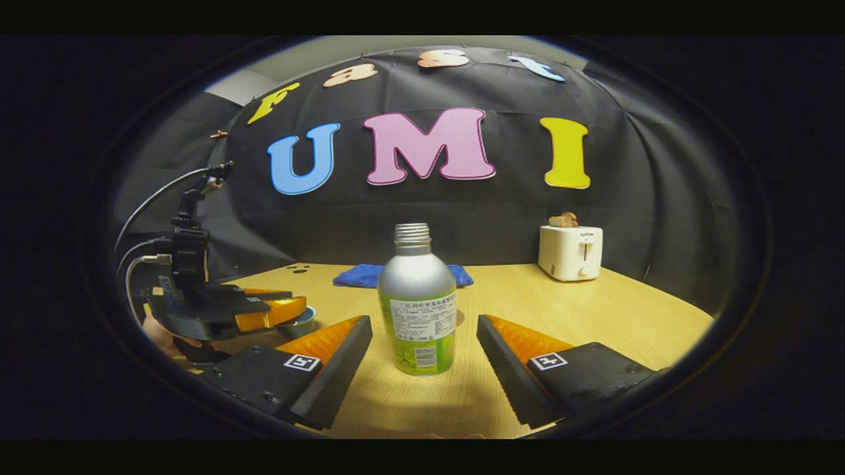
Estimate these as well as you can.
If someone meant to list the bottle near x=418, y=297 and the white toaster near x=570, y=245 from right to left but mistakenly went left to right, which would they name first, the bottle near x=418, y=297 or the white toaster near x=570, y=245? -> The bottle
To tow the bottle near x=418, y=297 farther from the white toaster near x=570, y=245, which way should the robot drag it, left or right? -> Left
